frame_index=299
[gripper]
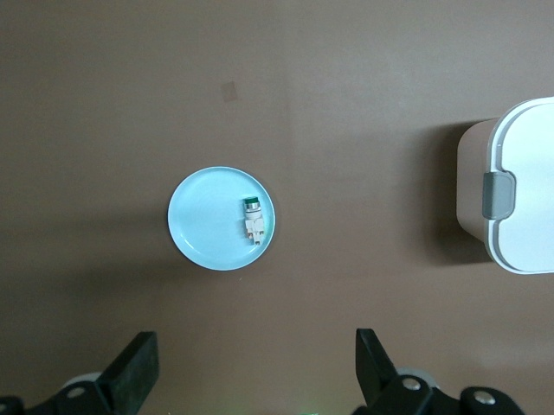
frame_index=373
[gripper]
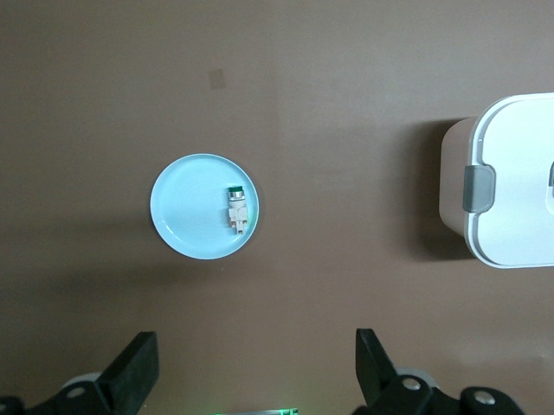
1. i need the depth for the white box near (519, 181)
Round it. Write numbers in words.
Forty-five centimetres.
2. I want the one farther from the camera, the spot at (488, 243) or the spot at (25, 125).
The spot at (25, 125).
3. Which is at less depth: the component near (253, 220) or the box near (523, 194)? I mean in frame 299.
The box.
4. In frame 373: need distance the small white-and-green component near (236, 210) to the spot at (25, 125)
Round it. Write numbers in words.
Thirty-eight centimetres.
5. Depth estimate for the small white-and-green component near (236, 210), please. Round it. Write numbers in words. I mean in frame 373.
Fifty-six centimetres.
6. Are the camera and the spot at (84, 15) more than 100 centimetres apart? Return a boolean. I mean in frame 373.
False
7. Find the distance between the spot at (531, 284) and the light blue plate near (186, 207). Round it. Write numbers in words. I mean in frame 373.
Sixty-seven centimetres.
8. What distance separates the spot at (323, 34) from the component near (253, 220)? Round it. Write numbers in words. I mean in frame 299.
Thirty-two centimetres.
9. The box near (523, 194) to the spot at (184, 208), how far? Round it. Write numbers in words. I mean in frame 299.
Fifty-one centimetres.
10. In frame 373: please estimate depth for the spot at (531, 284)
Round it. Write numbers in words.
Sixty-four centimetres.
